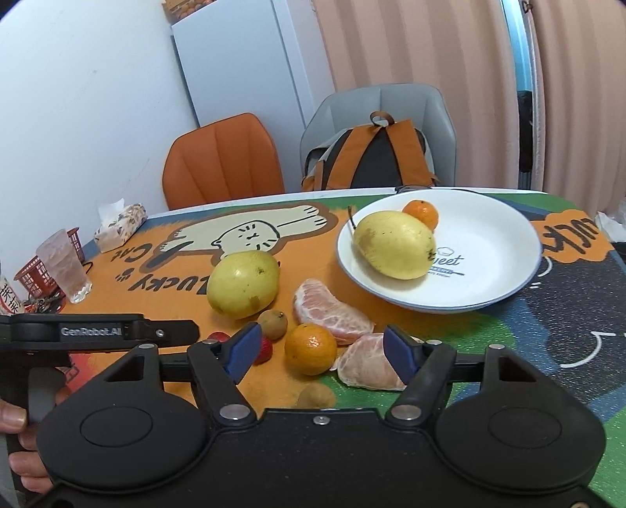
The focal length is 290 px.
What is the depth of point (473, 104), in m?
1.15
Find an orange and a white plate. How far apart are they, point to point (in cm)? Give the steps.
Orange: at (309, 344), depth ≈ 20.3 cm
White plate: at (488, 245), depth ≈ 28.0 cm
Offset in the image plane ≈ 20.4 cm
Depth offset = 28.0 - 20.3 = 7.7 cm
Total distance = √(offset in the image plane² + depth offset²) = √(20.4² + 7.7²) = 21.8 cm
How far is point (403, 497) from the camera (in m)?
0.03
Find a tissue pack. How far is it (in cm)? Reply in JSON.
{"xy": [118, 228], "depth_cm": 54.3}
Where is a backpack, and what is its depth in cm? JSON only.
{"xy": [364, 156], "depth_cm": 69.8}
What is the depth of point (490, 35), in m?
0.90
